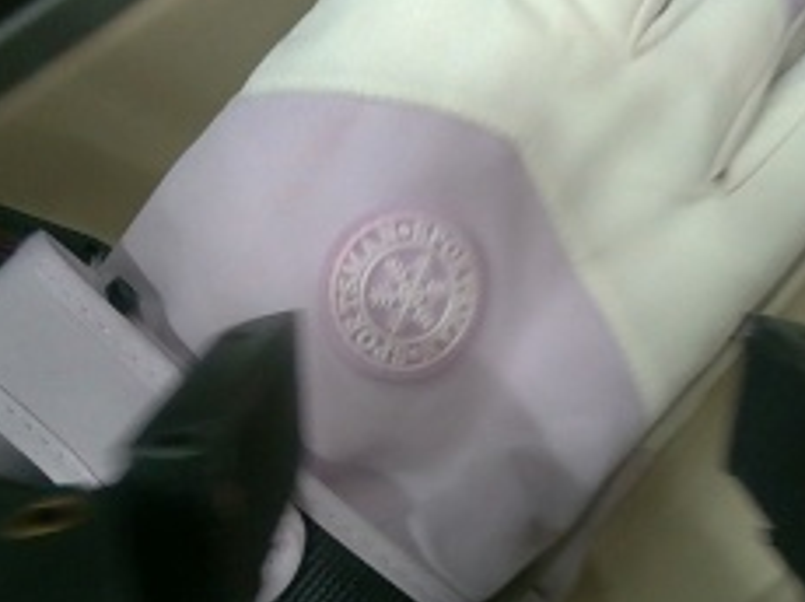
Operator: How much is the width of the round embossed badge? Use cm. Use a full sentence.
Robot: The breadth of the round embossed badge is about 2.7 centimeters.
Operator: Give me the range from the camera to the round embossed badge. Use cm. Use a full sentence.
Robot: The z-distance from the camera to the round embossed badge is 13.2 centimeters.
